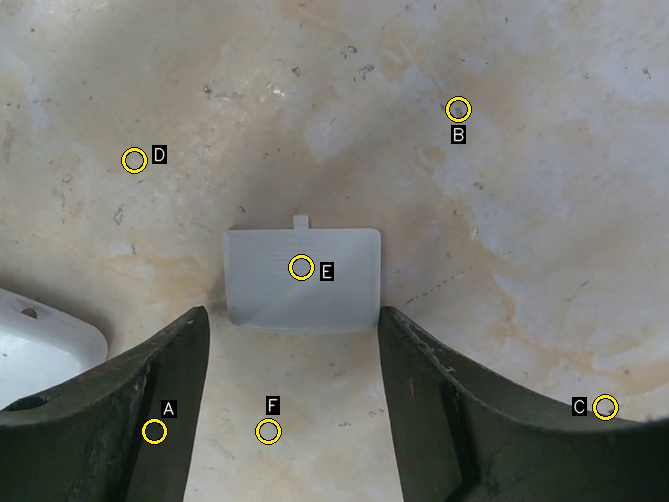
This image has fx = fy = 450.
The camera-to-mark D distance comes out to 13 centimetres.
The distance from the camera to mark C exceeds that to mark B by 4 centimetres.
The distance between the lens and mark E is 14 centimetres.
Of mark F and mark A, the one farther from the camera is mark F.
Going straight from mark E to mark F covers 7 centimetres.
